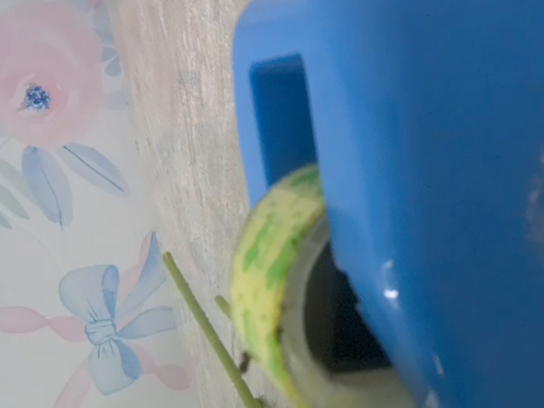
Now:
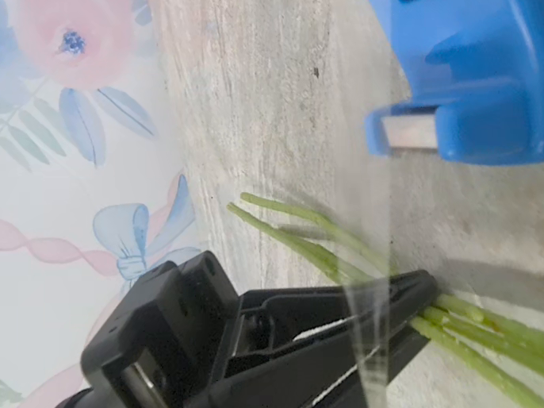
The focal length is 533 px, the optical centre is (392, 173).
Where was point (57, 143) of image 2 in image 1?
[19, 205]
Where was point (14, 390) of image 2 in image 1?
out of view
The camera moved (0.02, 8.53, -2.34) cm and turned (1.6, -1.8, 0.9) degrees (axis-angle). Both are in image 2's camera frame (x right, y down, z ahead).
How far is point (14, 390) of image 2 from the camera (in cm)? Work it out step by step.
In image 1: out of view, so can't triangulate
Depth ~ 57.6 cm
